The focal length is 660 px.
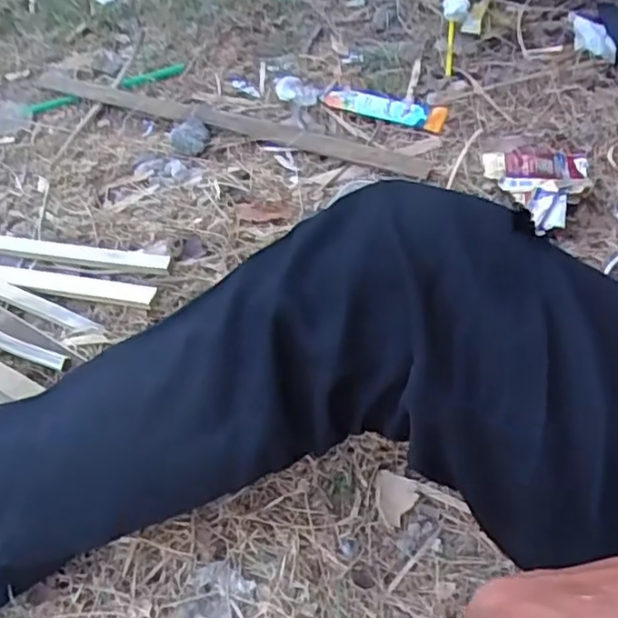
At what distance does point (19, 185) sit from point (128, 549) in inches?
18.30

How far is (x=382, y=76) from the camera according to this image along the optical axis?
78.8cm

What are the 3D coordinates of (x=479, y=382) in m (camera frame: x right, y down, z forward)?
(0.084, 0.036, 0.324)

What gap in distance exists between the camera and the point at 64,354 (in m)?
0.551

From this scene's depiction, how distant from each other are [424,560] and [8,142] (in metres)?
0.677

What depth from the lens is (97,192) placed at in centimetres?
70.9

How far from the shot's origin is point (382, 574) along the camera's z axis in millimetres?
430

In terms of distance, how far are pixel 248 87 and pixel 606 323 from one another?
1.985 feet

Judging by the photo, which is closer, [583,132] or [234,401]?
[234,401]

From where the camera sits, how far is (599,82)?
0.747 m

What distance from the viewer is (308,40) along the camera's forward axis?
34.02 inches

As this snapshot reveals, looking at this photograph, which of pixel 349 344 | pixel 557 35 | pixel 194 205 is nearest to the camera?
pixel 349 344

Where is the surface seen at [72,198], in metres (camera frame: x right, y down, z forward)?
(-0.255, -0.119, 0.710)

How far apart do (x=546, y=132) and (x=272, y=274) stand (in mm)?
452

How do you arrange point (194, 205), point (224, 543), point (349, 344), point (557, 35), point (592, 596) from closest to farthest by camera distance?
point (592, 596)
point (349, 344)
point (224, 543)
point (194, 205)
point (557, 35)

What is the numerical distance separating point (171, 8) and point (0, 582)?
0.802 m

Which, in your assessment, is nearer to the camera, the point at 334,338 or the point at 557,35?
the point at 334,338

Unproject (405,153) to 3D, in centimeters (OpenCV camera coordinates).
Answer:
(10.3, -16.6, 70.2)

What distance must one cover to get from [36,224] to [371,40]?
0.480 meters

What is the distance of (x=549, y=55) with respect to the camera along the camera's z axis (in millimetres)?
778

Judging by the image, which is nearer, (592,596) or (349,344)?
(592,596)

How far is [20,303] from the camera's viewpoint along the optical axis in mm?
606

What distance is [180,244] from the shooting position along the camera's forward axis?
0.637 meters
